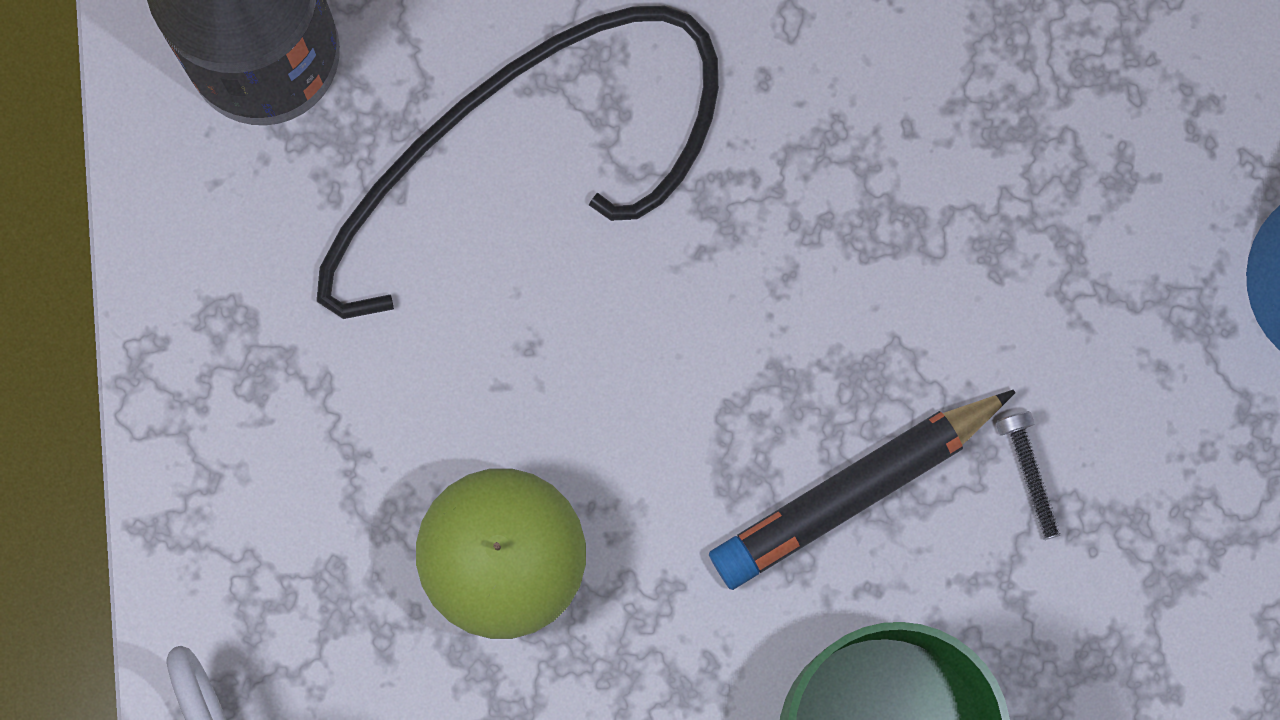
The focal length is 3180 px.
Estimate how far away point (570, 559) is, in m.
1.26
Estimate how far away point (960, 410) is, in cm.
130.5
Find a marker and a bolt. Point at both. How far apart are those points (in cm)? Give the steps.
Marker: at (851, 491), depth ≈ 129.6 cm
Bolt: at (1029, 468), depth ≈ 130.5 cm
Gap in the image plane ≈ 7.4 cm
Depth gap = 130.5 − 129.6 = 0.9 cm
Total distance = √(gap in the image plane² + depth gap²) = √(7.4² + 0.9²) = 7.5 cm
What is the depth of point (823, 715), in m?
1.30
